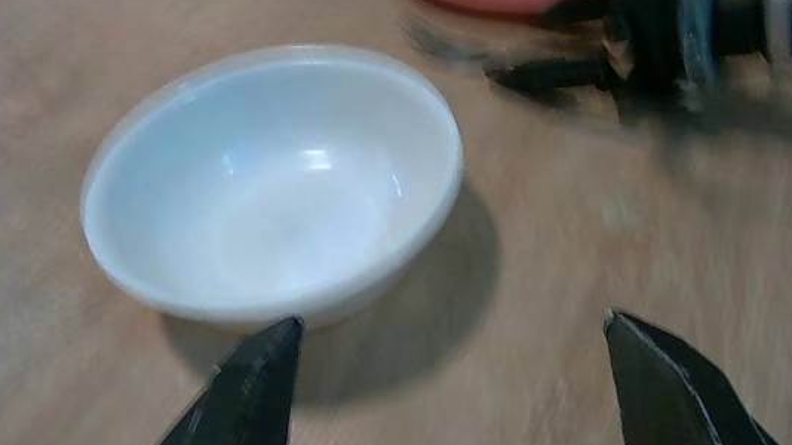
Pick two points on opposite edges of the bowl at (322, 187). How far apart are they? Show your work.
Physical size ≈ 15.3 cm
Edge pixels: (83, 187), (459, 187)
Size in the image = 459 - 83 = 376 px
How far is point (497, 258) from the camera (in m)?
0.26
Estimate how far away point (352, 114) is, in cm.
29.9
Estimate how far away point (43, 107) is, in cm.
37.6
